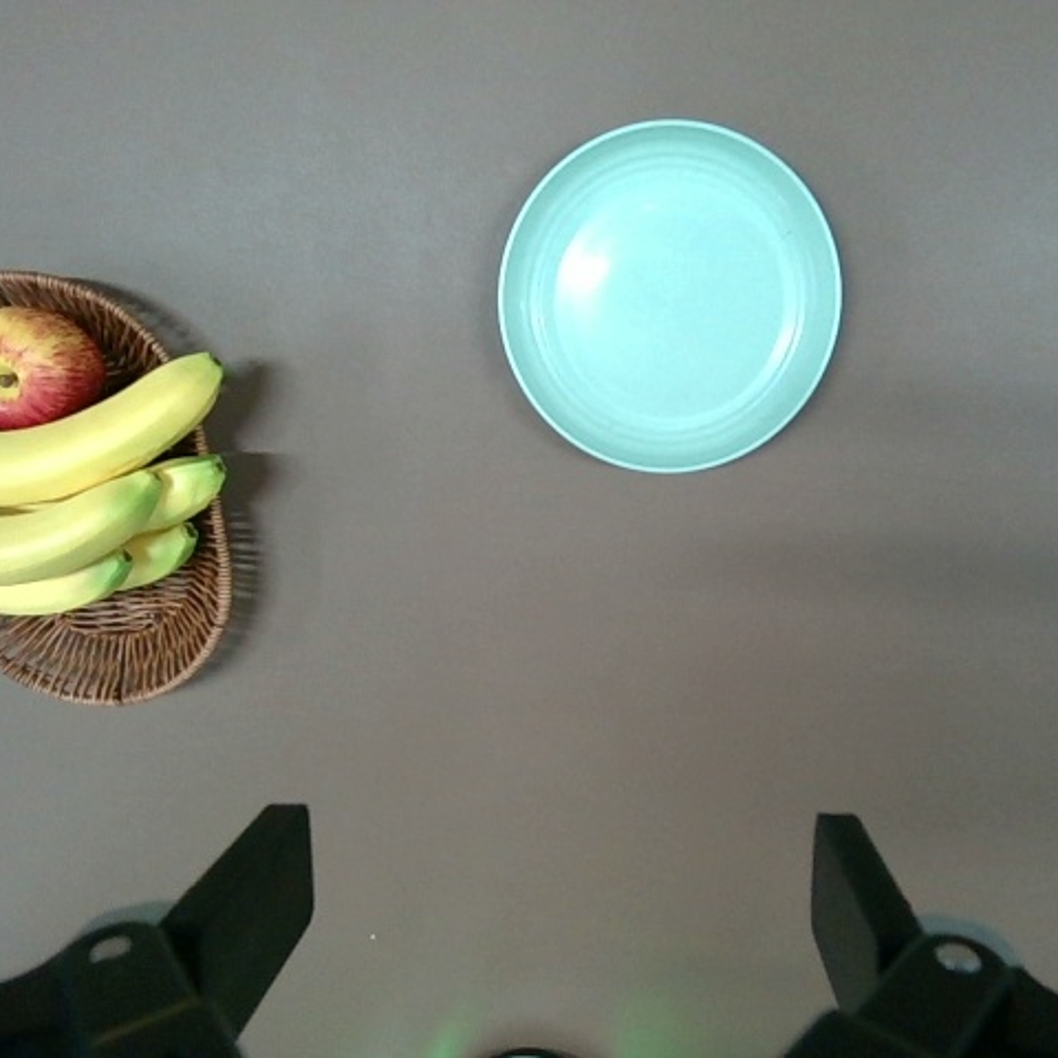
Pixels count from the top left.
The breadth of the plate seen at (671, 274) is about 7.8 inches.
The range from the camera to the plate seen at (671, 274) is 20.0 inches.
The estimated depth of the brown wicker basket from the camera is 23.0 inches.
The segment joining the plate seen at (671, 274) and the brown wicker basket seen at (128, 649) has a length of 17.4 inches.
